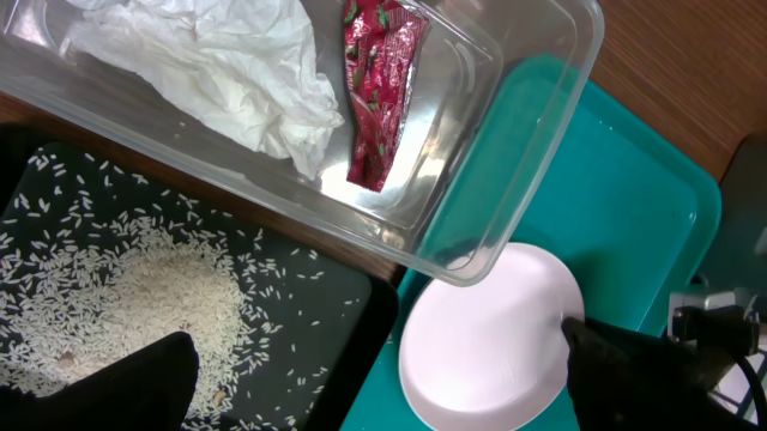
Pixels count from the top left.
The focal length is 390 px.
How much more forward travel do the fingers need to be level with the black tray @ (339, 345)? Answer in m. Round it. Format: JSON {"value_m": 0.17}
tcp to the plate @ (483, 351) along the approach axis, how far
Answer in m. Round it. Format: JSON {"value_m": 0.20}
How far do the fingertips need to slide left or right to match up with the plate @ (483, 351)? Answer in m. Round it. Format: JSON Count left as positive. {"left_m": -0.09}
